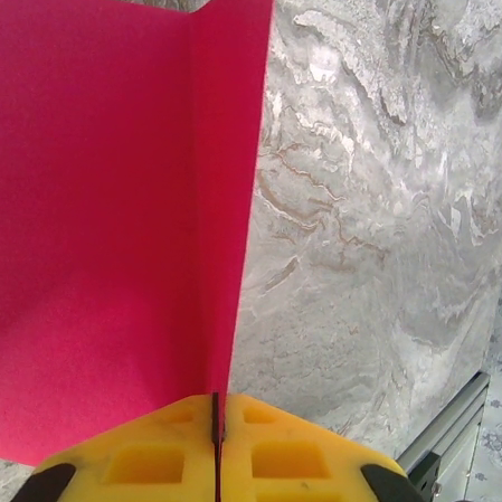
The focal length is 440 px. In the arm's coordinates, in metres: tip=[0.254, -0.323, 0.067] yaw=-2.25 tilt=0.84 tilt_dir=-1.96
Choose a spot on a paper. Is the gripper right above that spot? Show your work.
Paper: at (49, 209)
Where the gripper would land: (94, 350)
Error right in the image ~ -0.010 m
Error up in the image ~ 0.042 m
Image right, in the arm's axes = (cos(yaw), sin(yaw)) = (cos(-2.25), sin(-2.25)) = (-0.628, -0.778)
Image up, in the arm's axes = (-sin(yaw), cos(yaw)) = (0.778, -0.628)
Move = error right * image right + error up * image up = -0.010 * (-0.628, -0.778) + 0.042 * (0.778, -0.628) = (0.039, -0.019) m
New position = tip + move = (0.254, -0.323) + (0.039, -0.019) = (0.293, -0.342) m
Distance to move = sqrt(0.039**2 + (-0.019)**2) = 0.043 m
Lined up (within 0.02 m)? 0.043 >= 0.02, so no
